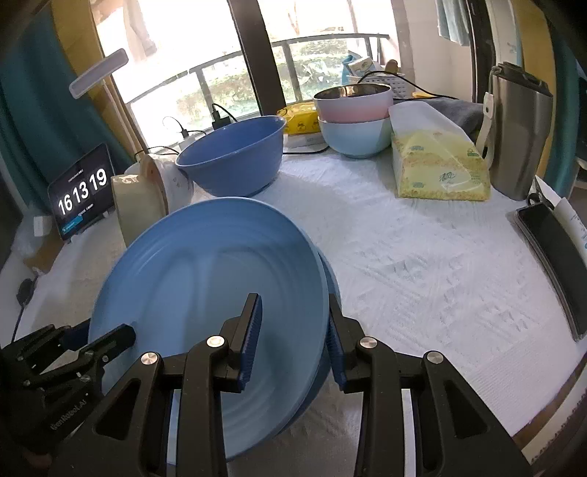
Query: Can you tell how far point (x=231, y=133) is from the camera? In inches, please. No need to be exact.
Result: 13
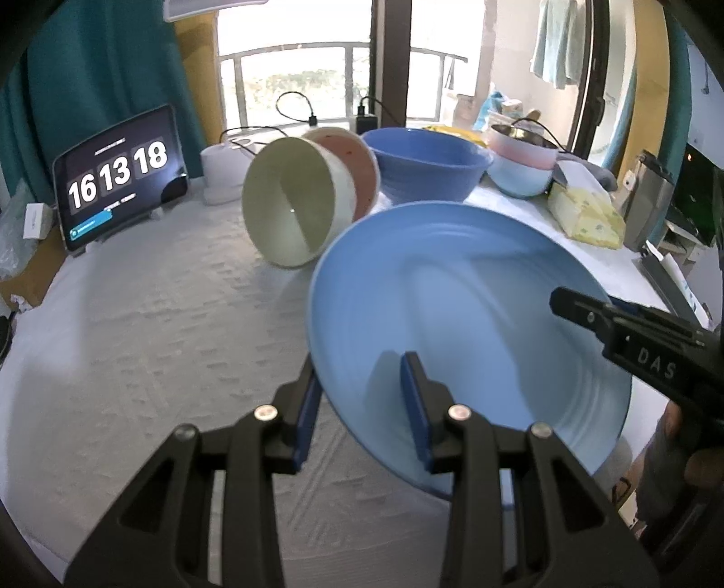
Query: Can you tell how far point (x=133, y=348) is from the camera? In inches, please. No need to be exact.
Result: 7
